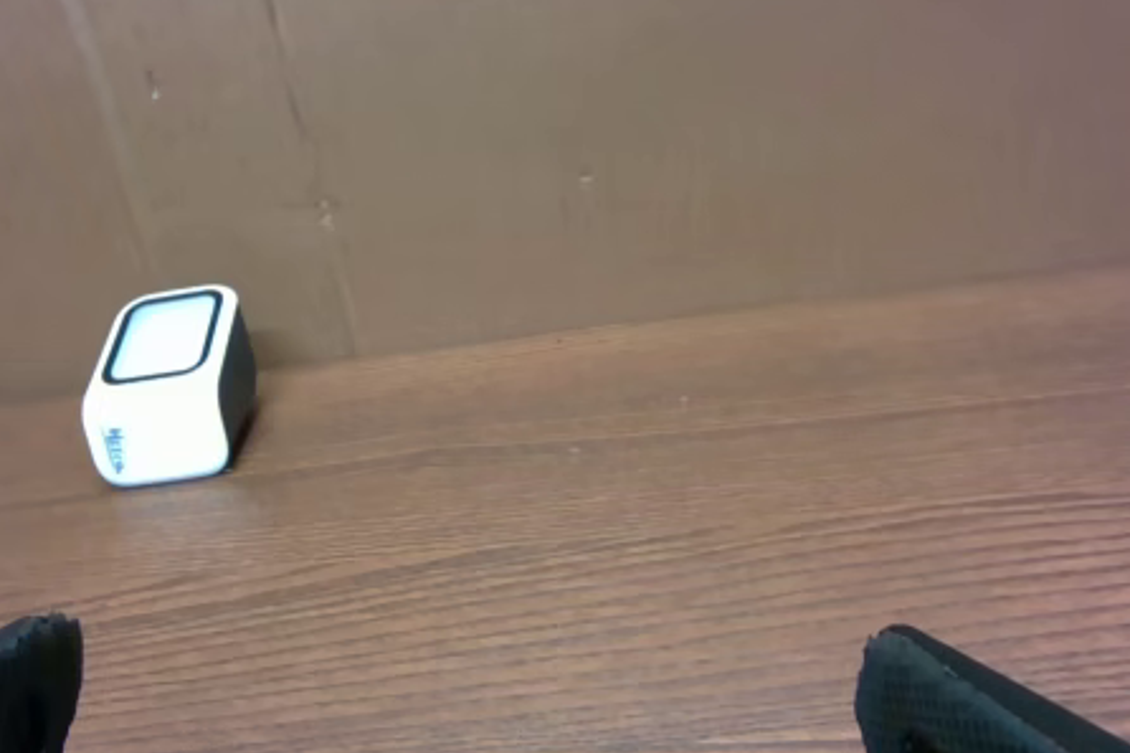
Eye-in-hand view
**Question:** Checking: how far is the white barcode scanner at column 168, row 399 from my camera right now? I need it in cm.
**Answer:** 50.5 centimeters.

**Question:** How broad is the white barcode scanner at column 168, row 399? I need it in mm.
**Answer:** 109 millimeters.

